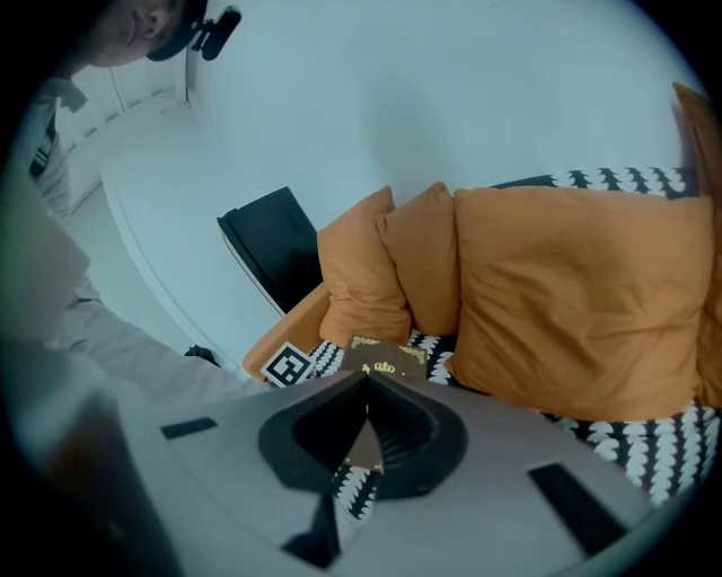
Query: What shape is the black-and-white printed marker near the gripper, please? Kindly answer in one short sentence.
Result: The marker is square.
Query: How far does the camera sit from the surface at [371, 249] in centimeters? Tell me briefly.
Result: 45.7 cm from the camera.
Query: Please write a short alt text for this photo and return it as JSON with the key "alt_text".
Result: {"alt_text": "Wide-angle view from a gripper over a patterned seat with orange cushions, with a person partly visible on the left"}
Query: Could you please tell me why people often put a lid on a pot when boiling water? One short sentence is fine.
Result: A lid traps heat, so the water boils faster and uses less energy.
Query: Depth estimate for the surface at [491, 159], please. I need it in centimeters. Answer in a sentence.
Result: That's 26.6 cm.
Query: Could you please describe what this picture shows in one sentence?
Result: A gripper's dark jaws reach towards a dark item with gold decoration on a black-and-white patterned seat with orange cushions, while a person stands at the left against a pale wall.
Query: camera to the book located at [389, 357] distance pls
I need it in centimeters. Answer in a sentence.
Result: The depth is 29.7 cm.
